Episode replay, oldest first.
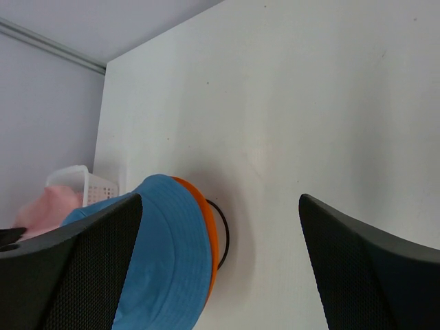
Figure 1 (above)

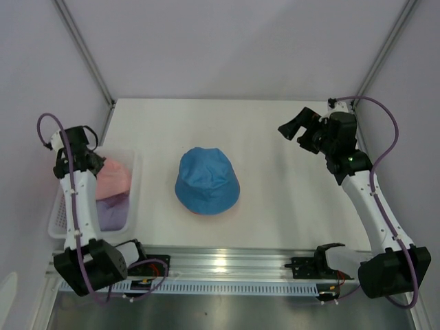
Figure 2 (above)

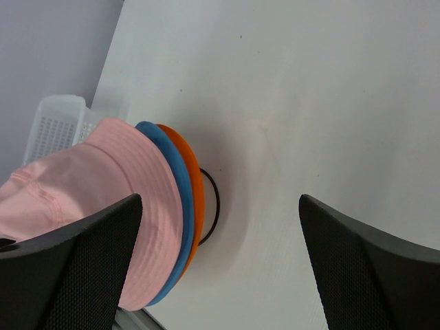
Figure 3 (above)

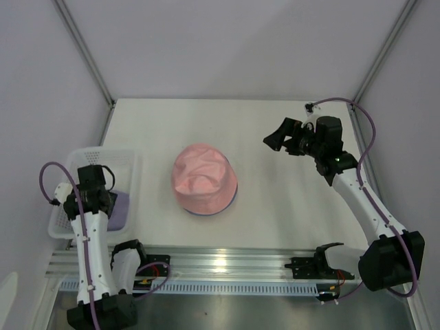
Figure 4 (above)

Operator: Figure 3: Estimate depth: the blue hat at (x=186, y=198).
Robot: 32.5 cm, roughly.
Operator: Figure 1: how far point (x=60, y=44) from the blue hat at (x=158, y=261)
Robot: That's roughly 75.4 cm.
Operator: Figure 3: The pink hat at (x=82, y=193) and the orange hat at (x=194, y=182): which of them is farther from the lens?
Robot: The orange hat sits farther back.
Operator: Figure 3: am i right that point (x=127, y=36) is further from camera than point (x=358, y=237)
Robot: Yep.
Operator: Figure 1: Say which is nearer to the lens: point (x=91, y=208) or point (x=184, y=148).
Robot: It's point (x=91, y=208).
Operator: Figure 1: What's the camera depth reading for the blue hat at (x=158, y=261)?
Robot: About 33.1 cm.
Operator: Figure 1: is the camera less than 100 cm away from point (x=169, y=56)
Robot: Yep.
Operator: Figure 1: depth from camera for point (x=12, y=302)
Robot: Close to 6.1 cm.
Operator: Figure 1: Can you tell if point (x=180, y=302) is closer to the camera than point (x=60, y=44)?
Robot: Yep.
